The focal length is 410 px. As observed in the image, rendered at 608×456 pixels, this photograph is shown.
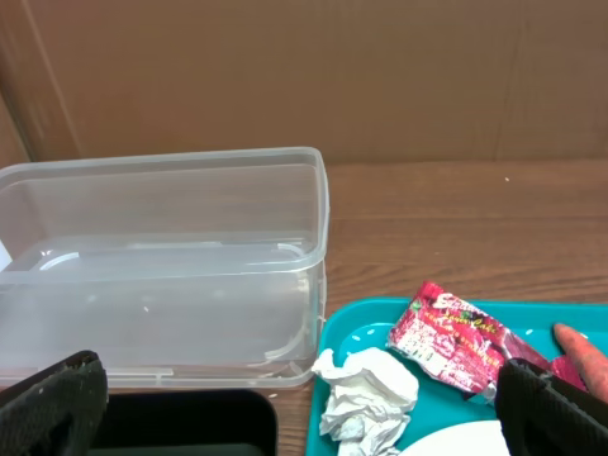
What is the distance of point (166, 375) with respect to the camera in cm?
29.8

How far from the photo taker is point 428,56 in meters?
0.535

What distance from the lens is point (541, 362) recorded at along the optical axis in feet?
0.882

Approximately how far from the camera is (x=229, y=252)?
430mm

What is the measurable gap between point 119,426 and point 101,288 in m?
0.085

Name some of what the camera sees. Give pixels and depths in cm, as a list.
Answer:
- tissue [367, 395]: 23.9 cm

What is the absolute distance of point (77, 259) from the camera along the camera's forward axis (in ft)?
1.425

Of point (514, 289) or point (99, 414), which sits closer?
point (99, 414)

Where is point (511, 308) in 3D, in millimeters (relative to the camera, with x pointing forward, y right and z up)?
(318, 161, -63)

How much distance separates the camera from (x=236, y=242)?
0.439 m

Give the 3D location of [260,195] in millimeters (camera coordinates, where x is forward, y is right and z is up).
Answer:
(409, -43, 32)

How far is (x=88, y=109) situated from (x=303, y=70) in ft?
1.141

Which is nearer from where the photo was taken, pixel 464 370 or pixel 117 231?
pixel 464 370

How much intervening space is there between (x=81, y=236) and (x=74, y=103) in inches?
12.19

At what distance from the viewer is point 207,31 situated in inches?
21.79

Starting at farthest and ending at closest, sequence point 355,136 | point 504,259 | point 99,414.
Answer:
point 355,136, point 504,259, point 99,414

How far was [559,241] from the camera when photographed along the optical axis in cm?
41.5

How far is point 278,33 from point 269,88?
73 millimetres
